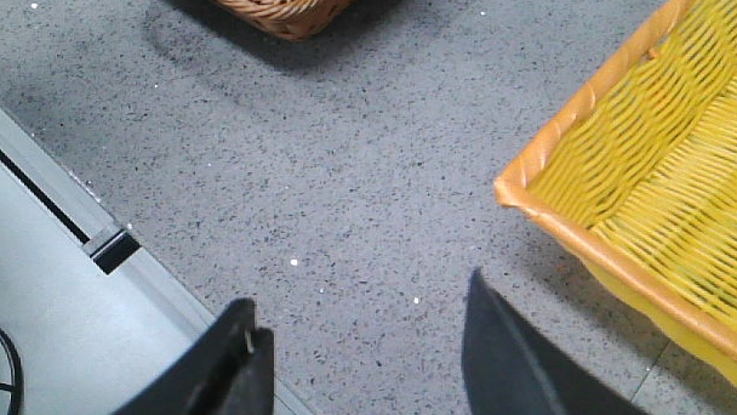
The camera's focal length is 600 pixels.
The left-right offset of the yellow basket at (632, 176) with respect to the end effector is 14.9 centimetres to the right.
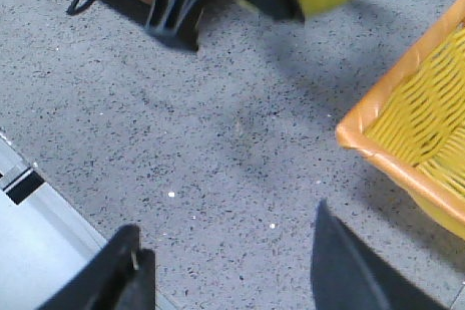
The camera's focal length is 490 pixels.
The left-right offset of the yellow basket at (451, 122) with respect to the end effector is 14.9 centimetres to the right.
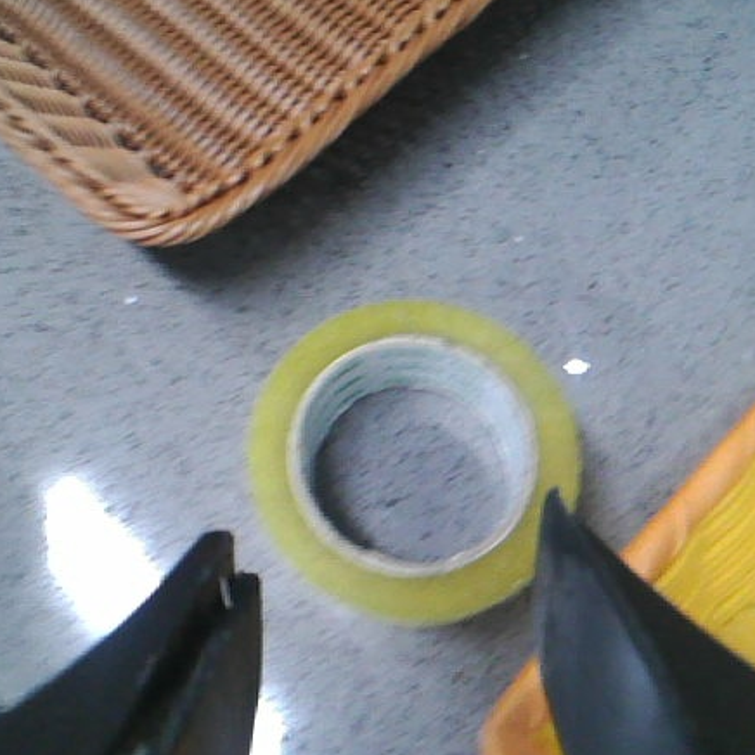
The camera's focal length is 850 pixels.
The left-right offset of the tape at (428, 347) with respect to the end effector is 1.4 centimetres to the right.
